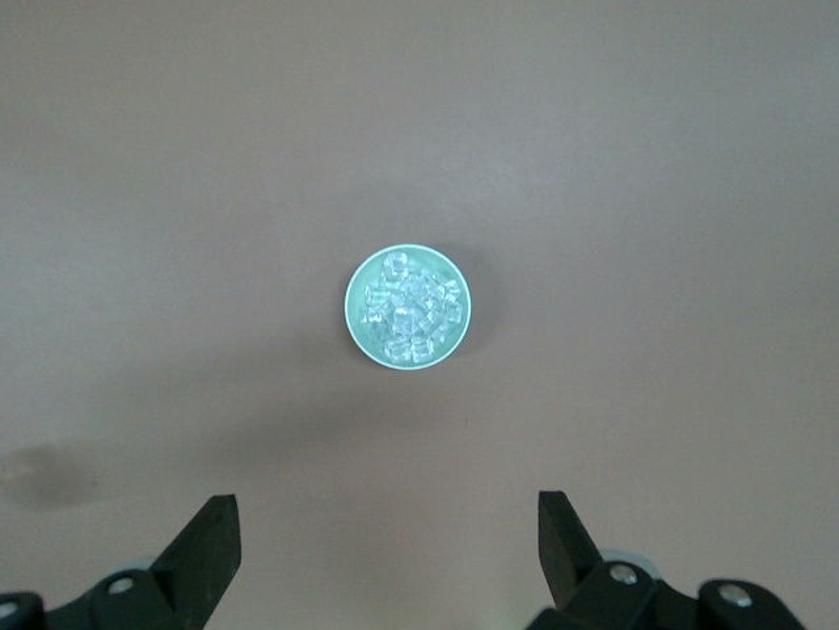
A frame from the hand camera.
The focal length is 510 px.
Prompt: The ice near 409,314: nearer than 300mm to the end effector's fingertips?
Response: no

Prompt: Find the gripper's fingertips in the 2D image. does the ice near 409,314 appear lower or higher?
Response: higher

